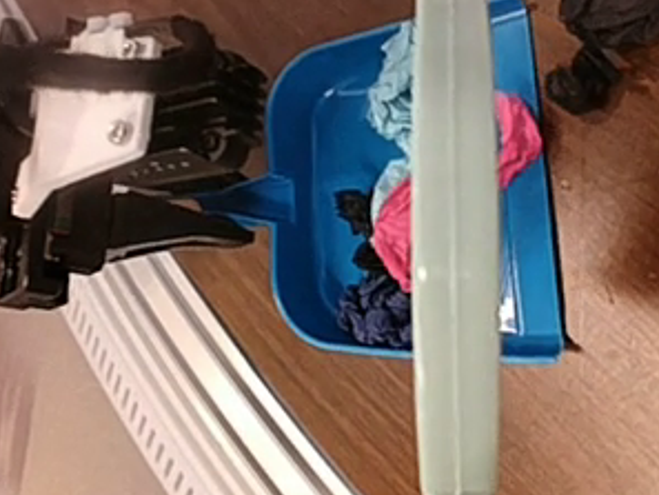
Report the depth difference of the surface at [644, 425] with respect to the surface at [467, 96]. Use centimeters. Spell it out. fourteen centimetres
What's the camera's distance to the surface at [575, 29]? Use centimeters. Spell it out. twenty-two centimetres
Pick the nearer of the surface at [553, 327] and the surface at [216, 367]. the surface at [553, 327]
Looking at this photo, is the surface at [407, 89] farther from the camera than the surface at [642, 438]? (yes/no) yes
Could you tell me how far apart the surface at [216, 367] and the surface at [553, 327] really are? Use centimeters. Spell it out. twenty centimetres
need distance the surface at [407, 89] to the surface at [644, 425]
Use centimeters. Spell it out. fifteen centimetres
